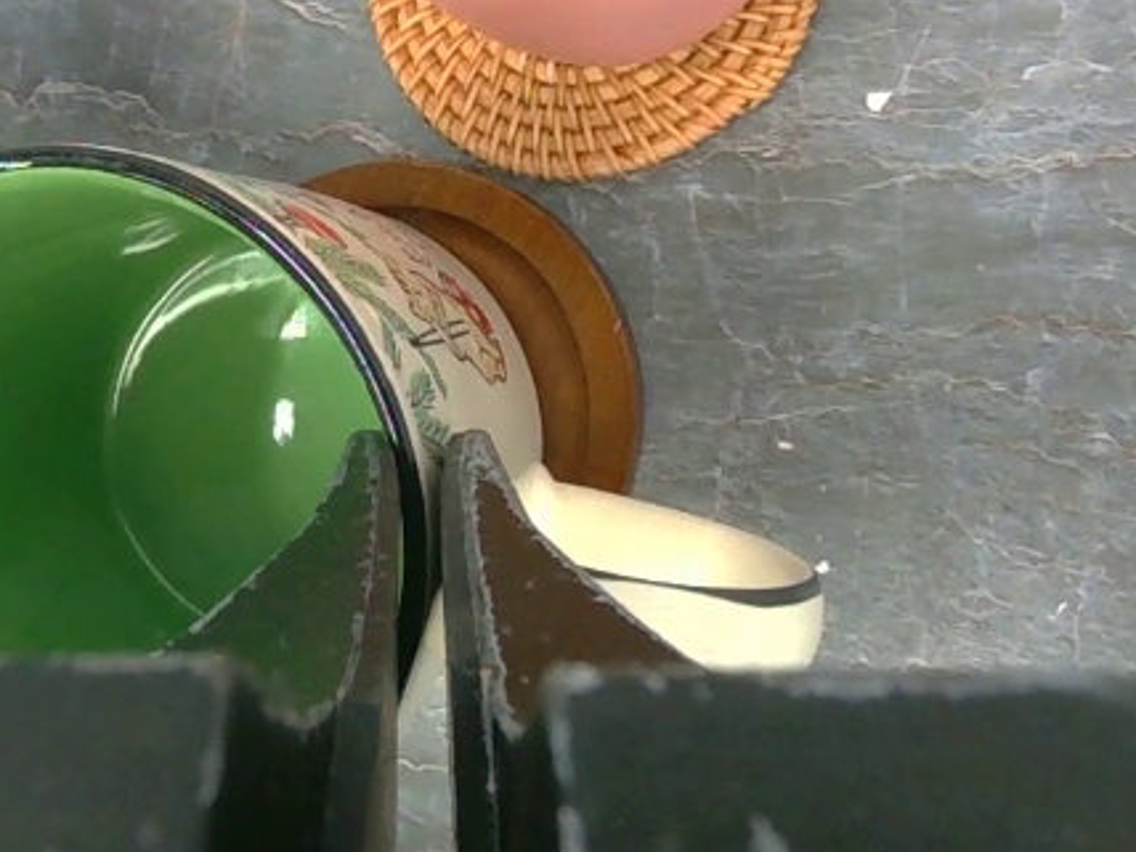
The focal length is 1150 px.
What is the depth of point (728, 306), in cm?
24.3
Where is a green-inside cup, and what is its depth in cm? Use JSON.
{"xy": [57, 399], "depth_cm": 19.9}
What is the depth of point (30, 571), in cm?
19.3
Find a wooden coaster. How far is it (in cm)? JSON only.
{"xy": [524, 253], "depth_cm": 24.6}
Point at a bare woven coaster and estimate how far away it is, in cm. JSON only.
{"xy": [564, 120], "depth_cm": 24.9}
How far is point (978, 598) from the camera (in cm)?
22.7
